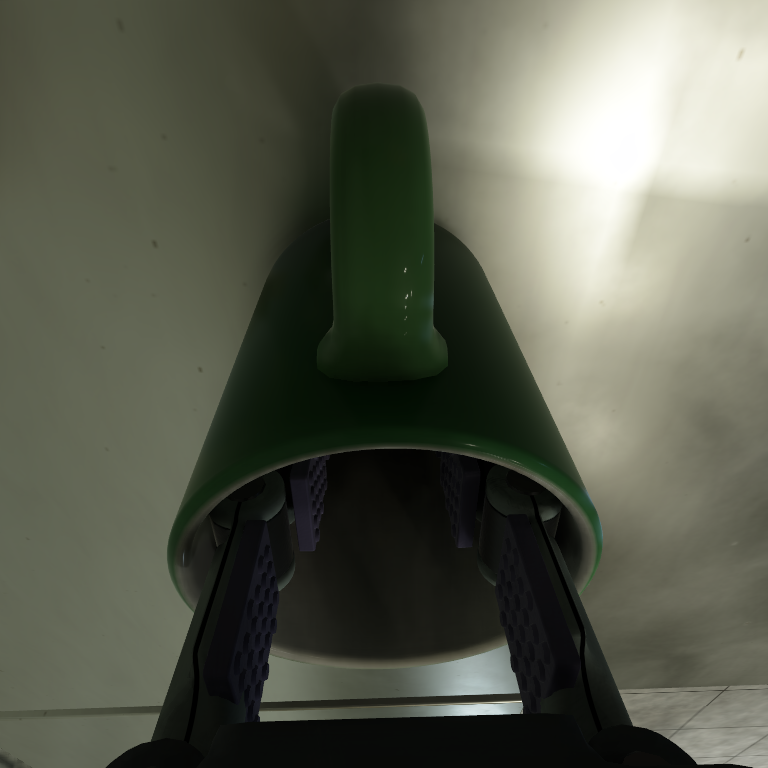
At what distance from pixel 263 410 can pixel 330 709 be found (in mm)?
553

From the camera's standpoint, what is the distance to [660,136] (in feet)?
0.44

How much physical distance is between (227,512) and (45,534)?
0.21 meters

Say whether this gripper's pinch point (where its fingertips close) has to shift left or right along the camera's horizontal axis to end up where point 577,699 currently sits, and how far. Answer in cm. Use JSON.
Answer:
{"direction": "right", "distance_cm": 2.7}

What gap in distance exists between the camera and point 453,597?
0.12m

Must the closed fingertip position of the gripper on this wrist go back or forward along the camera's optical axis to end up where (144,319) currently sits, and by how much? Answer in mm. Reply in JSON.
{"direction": "forward", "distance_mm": 25}

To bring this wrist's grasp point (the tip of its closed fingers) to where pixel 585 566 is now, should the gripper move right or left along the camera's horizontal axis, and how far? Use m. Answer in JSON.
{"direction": "right", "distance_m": 0.038}

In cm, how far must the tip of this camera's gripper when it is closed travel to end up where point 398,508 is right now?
3.2

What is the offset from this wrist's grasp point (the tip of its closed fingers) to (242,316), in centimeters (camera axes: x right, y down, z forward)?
(-4.7, -3.0, 2.5)

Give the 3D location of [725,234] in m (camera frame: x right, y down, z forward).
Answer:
(0.105, -0.046, 0.152)

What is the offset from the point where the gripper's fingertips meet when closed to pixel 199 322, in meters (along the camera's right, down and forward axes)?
(-0.062, -0.028, 0.026)

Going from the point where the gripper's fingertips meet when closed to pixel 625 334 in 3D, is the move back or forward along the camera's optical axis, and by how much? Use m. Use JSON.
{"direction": "forward", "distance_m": 0.034}

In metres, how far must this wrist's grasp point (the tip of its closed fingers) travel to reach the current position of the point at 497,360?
0.05

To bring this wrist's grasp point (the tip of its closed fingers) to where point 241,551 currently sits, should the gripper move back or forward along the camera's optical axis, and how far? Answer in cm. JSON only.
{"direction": "back", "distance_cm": 5.8}

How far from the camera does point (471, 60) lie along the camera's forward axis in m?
0.12

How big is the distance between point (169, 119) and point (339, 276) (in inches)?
3.78

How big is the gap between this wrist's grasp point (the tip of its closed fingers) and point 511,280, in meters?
0.06

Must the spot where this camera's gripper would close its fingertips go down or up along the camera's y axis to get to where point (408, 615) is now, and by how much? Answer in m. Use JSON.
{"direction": "down", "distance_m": 0.051}

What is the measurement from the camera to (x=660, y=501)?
9.31 inches

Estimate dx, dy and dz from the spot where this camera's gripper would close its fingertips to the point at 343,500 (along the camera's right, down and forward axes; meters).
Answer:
(-0.012, 0.028, 0.009)
